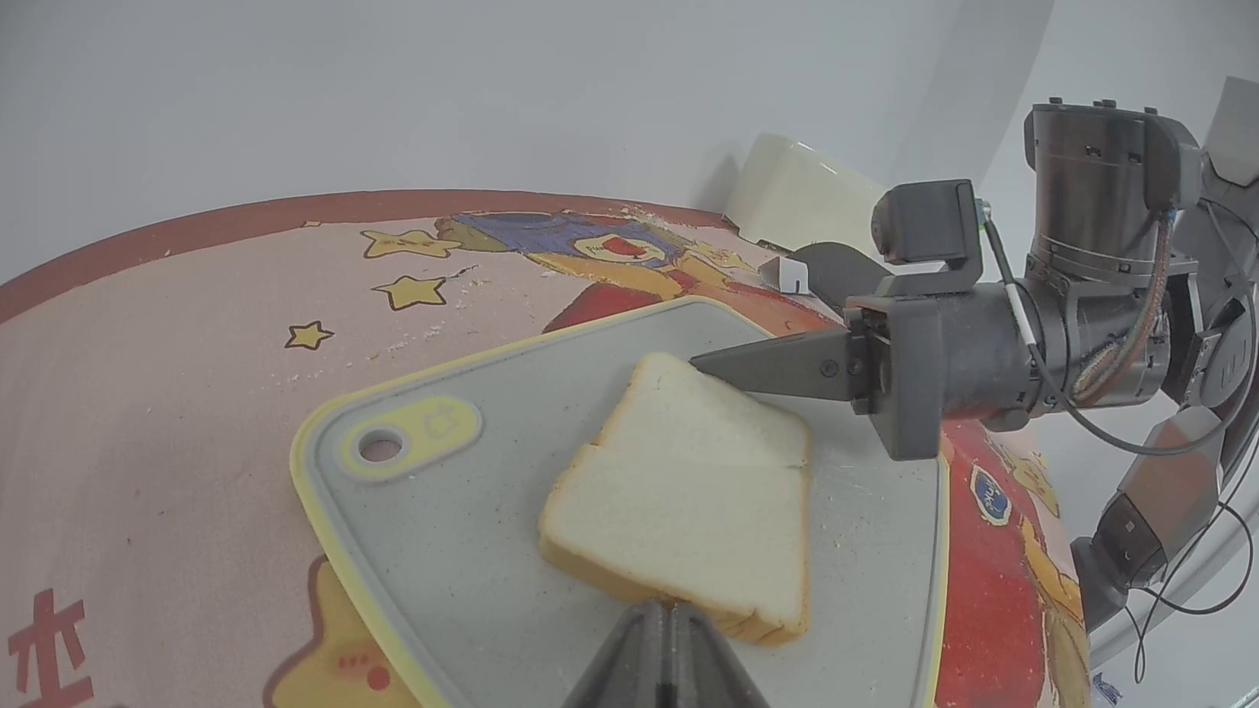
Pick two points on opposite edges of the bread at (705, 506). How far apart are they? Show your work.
Real size ≈ 7.2 cm
Edge pixels: (583, 446), (808, 557)
Size in the image = √((808 − 583)² + (557 − 446)²) = 251 px
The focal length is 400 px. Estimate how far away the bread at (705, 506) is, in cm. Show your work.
Depth = focal length × real size / size in the image = 400 × 7.2 / 251 = 11.5 cm
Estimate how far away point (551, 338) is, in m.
0.18
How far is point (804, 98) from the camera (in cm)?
61.5
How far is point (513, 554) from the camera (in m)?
0.10
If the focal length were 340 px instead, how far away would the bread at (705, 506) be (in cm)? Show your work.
Depth = focal length × real size / size in the image = 340 × 7.2 / 251 = 9.8 cm
